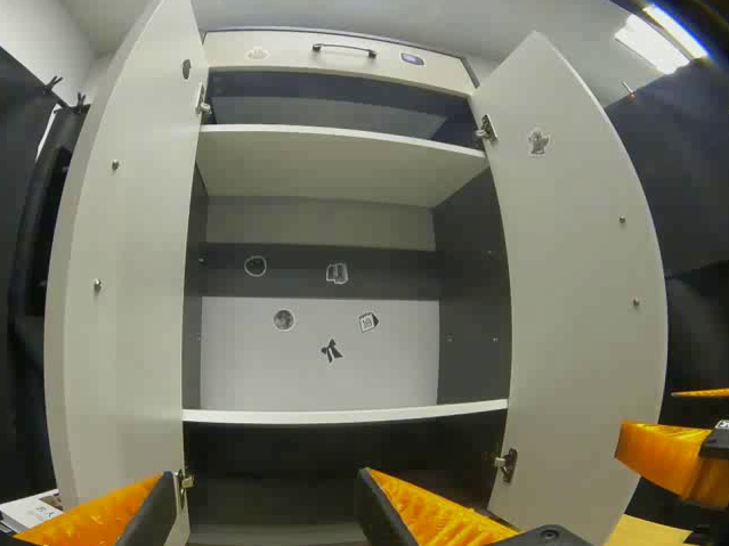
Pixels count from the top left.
Would you say the shoe cabinet located at (339, 245) sits under 42 in away from the camera? (Y/N)

Y

What distance is the point at (297, 505) from the camera at?

~19.9 in

Is the point at (491, 197) or the point at (167, 416) the nearer one?

The point at (167, 416)

Say the depth of the point at (129, 385).

~9.8 in

What distance is the point at (278, 358) from the camera at?

~28.4 in

Guess how far the point at (561, 170) is from the lens.

~18.3 in

What's the spatial distance between the point at (491, 197) and the shoe cabinet located at (339, 245)?

~13.7 in

